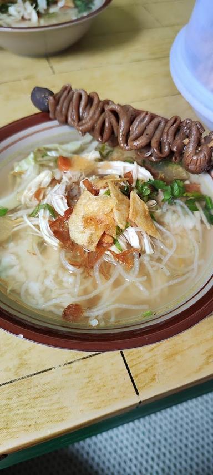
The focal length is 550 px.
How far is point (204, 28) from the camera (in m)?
0.488
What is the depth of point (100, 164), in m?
0.469
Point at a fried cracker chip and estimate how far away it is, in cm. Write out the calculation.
Pixel: (91, 219)
Endpoints: (81, 245), (102, 196)
Size in pixels = sqrt((102 - 81)**2 + (245 - 196)**2) = 53 px
True size ~ 4.0 cm
Distance = focal length * true size / size in pixels = 550 * 4.0 / 53 = 41.5 cm
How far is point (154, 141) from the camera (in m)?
0.441
